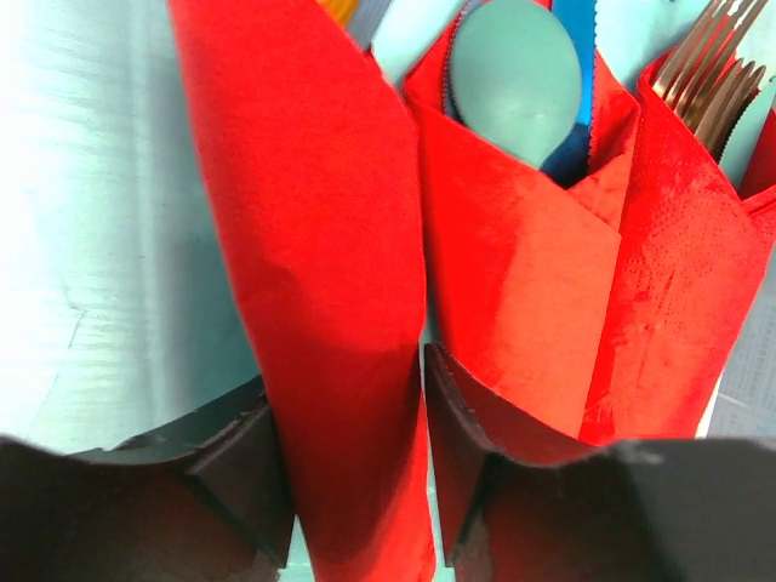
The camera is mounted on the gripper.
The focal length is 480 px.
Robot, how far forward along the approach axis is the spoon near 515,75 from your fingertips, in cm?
4.7 cm.
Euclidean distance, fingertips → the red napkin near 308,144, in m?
0.080 m.
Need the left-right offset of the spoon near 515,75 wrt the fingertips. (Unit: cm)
Right: 4.0 cm.
